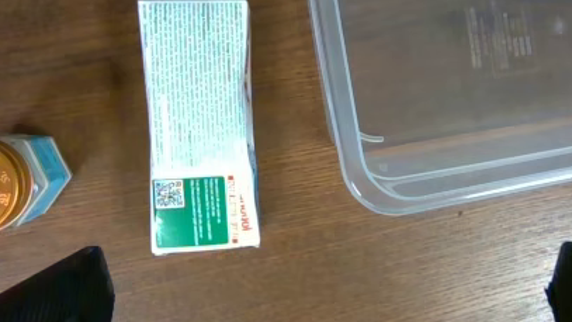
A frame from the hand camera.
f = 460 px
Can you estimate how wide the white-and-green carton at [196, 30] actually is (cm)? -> about 4.6 cm
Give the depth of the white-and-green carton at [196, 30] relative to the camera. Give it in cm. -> about 21.4 cm
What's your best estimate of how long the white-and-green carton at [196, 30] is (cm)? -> about 11.7 cm
